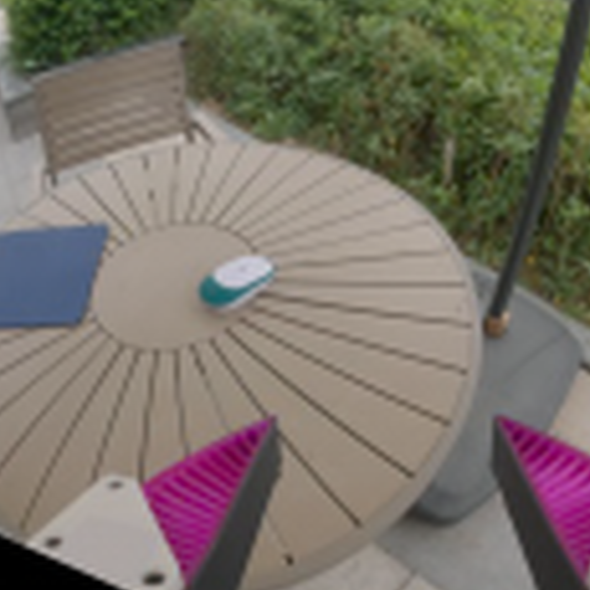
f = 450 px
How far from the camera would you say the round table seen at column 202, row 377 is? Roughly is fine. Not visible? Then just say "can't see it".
48cm
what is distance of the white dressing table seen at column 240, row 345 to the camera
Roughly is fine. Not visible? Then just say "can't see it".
can't see it
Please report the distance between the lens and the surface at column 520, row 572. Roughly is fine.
89cm
